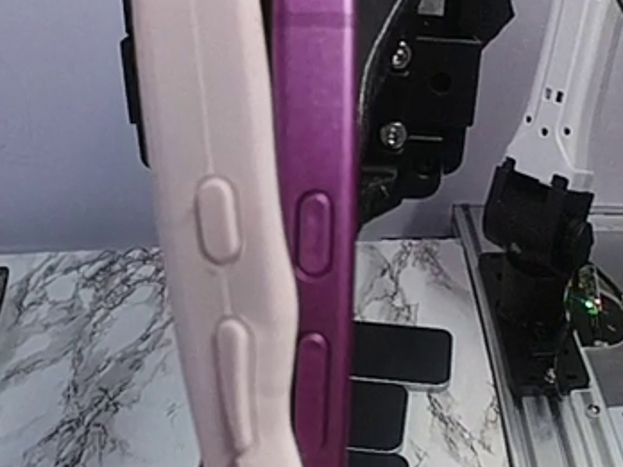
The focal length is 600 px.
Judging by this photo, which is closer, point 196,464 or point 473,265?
point 196,464

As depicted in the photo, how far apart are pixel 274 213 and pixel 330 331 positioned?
1.4 cm

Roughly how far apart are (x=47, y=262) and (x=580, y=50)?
2.013 ft

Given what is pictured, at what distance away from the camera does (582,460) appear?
39.4cm

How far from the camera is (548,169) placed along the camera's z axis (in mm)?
438

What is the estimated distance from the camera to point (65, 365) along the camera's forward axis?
522 millimetres

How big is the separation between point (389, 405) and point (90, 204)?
501mm

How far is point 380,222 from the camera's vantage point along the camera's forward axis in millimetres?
741

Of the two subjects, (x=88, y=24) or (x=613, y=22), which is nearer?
(x=613, y=22)

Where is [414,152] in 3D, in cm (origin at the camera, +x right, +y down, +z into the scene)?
(3.0, -2.3, 17.2)

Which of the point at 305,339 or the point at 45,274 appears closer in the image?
the point at 305,339

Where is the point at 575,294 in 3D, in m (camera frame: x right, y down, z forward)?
(0.249, 0.054, 0.531)

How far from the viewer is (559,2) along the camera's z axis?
42.3cm

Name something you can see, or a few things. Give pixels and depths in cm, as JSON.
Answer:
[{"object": "phone", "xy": [314, 197], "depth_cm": 5.5}, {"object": "case", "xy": [217, 197], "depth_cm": 5.0}]

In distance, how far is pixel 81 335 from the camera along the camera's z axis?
1.831ft

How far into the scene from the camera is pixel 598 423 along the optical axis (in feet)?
1.384

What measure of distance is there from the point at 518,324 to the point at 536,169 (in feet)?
0.481

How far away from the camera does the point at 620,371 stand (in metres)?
0.468
